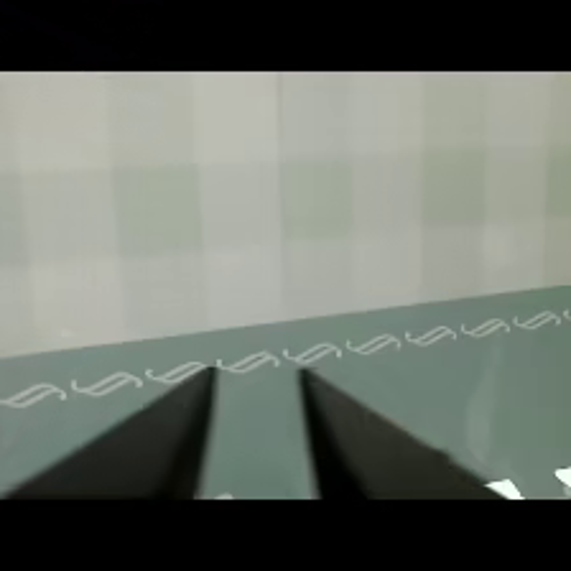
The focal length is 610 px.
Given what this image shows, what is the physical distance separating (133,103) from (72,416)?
14.4 centimetres

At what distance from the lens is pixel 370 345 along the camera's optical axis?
32.2cm

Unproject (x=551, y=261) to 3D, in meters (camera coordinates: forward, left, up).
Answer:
(0.347, -0.162, 0.019)

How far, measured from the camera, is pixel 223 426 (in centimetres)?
30.5

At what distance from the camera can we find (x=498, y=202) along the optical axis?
0.330 metres

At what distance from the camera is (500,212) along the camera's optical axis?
0.331m

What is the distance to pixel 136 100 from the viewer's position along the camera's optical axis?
10.51 inches

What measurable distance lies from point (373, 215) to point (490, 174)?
0.071 meters

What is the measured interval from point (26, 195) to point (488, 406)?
268 mm

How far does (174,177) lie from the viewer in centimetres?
27.7

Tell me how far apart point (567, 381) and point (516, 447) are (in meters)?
0.050

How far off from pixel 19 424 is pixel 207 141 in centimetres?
15.4

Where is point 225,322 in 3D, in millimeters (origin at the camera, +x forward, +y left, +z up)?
(296, 20, -13)

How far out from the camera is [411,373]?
1.088 feet

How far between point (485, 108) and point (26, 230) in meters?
0.234

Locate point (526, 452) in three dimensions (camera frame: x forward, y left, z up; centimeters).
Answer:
(36.4, -15.5, -9.4)

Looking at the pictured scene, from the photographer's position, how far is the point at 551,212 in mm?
341

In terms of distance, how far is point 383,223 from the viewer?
1.024ft
